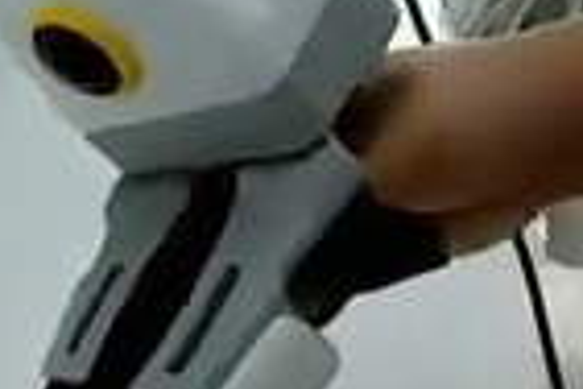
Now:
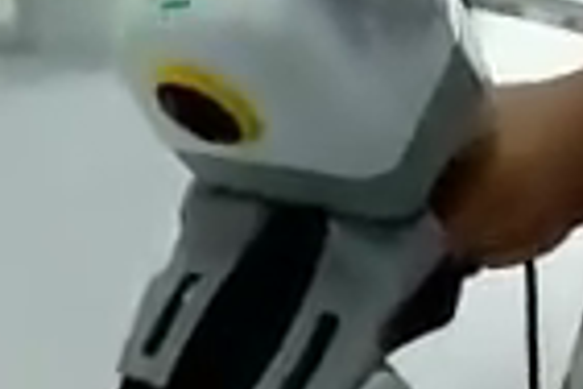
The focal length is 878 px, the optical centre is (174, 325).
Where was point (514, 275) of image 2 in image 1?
[443, 282]
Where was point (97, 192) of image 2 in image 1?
out of view
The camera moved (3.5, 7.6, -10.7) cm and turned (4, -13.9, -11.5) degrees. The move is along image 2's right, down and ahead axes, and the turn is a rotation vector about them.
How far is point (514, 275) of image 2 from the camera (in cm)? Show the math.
In image 1: (443, 282)
Lens distortion: too large to triangulate
Depth ≈ 50.2 cm
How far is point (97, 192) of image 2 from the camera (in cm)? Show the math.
In image 1: out of view, so can't triangulate
Depth ≈ 56.0 cm
